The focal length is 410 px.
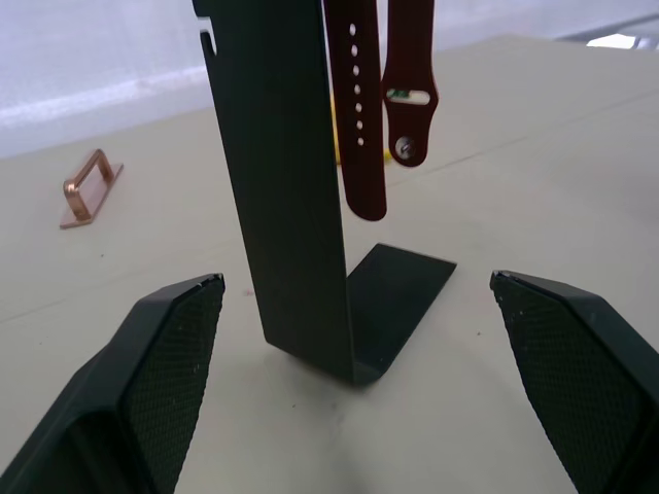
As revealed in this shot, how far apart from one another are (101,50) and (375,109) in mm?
692

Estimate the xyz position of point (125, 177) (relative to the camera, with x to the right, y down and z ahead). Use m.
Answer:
(-0.217, -0.073, 0.432)

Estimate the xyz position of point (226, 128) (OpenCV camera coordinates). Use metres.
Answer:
(-0.034, -0.039, 0.134)

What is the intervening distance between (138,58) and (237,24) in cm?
68.9

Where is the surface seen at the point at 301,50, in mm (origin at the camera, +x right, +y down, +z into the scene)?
(-7, -49, 103)

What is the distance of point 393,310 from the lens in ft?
0.72

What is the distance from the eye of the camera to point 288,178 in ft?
0.42

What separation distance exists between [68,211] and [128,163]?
0.375 ft

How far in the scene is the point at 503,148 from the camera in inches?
14.62

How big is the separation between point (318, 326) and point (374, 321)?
0.06 meters

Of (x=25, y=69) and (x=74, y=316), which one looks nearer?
(x=74, y=316)

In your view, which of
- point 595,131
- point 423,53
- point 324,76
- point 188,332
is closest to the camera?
point 188,332

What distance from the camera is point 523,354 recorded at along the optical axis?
0.291 feet

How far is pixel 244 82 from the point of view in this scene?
0.12m

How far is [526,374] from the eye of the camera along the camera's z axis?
8.8cm

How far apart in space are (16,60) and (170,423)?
0.77m

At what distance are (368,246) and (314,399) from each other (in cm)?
12.0

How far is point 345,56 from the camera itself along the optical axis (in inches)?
5.34

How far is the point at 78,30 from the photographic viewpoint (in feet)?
2.06

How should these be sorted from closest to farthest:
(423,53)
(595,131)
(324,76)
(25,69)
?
(324,76), (423,53), (595,131), (25,69)

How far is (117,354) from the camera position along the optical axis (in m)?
0.06

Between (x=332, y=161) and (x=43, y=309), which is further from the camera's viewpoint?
(x=43, y=309)

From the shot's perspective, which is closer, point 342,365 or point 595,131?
point 342,365
